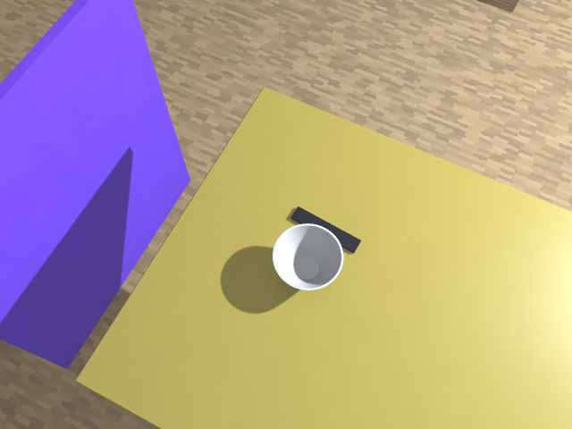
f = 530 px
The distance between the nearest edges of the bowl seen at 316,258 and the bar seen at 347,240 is 3.1 cm.
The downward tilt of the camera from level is 65 degrees.
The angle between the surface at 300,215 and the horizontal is 1 degree.
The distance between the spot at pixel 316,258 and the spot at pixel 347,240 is 6.0 cm.
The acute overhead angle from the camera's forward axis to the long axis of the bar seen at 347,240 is 60 degrees.
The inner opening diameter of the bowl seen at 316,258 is 10.2 cm.
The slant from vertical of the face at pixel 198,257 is 90 degrees.
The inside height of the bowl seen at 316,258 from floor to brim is 5.2 cm.
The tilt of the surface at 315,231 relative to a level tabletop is 62 degrees.
